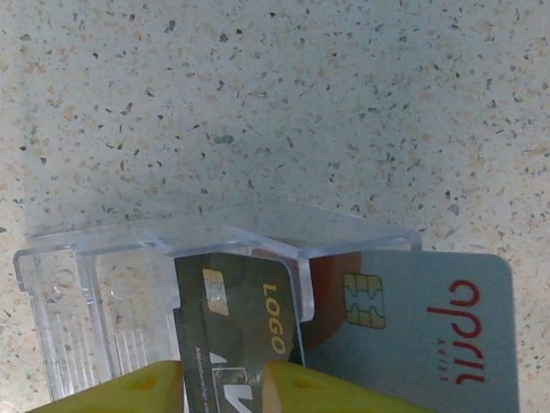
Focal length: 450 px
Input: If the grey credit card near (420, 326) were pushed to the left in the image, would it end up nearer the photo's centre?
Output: yes
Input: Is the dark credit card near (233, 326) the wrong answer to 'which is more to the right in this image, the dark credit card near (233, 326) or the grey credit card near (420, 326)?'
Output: yes
